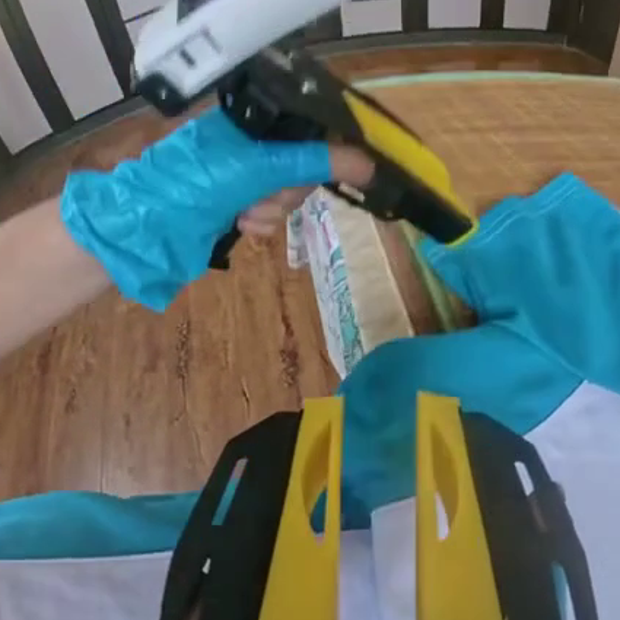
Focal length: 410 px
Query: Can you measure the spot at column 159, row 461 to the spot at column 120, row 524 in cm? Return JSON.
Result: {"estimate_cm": 84.2}
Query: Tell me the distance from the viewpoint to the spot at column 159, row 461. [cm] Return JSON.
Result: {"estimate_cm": 97.7}
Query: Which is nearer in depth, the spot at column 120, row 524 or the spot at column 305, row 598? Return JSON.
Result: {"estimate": "spot at column 305, row 598"}
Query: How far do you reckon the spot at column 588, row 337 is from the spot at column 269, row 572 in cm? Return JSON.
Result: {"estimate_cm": 28.7}
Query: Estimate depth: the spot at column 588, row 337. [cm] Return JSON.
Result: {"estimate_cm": 25.4}
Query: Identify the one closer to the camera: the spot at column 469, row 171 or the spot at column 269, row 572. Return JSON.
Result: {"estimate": "spot at column 269, row 572"}
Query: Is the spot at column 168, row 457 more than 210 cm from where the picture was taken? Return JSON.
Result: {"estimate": false}
